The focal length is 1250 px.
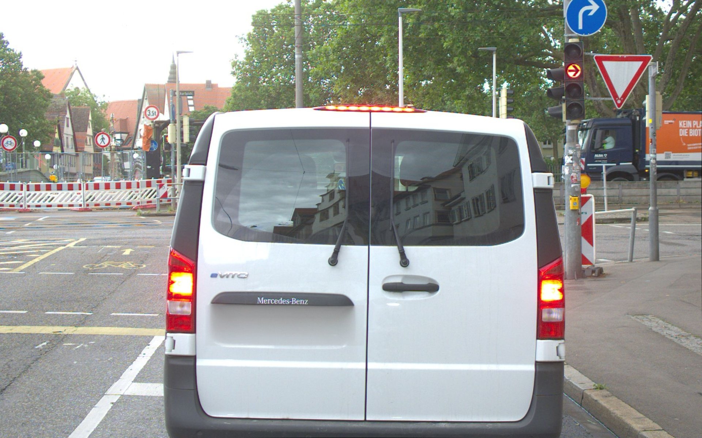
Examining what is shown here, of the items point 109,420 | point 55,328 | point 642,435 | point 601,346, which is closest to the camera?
point 642,435

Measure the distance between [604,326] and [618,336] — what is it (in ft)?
2.54

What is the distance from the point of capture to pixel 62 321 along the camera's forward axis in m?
12.8

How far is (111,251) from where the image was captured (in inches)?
889

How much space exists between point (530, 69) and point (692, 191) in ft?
48.0

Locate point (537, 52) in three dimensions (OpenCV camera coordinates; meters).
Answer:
(7.40, -6.31, 49.03)

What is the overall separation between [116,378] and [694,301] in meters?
7.92

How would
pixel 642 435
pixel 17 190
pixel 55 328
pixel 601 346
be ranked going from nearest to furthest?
1. pixel 642 435
2. pixel 601 346
3. pixel 55 328
4. pixel 17 190

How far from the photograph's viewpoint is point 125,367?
10.1 m

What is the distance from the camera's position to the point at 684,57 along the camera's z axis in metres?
47.2

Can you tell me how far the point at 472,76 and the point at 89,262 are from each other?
105 ft

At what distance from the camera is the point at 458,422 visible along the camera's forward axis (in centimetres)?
545

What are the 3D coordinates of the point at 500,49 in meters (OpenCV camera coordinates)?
(5.88, -6.36, 48.45)

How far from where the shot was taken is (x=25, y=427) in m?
7.82

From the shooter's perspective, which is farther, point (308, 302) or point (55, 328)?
point (55, 328)

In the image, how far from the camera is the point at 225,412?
214 inches

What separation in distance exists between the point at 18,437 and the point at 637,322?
7.35 meters

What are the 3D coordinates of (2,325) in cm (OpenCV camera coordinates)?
(-341, 108, 1233)

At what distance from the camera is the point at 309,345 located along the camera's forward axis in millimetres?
5402

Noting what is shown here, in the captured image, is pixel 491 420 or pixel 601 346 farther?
pixel 601 346

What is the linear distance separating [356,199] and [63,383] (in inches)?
182

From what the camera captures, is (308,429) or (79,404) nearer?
(308,429)

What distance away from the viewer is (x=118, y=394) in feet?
29.1
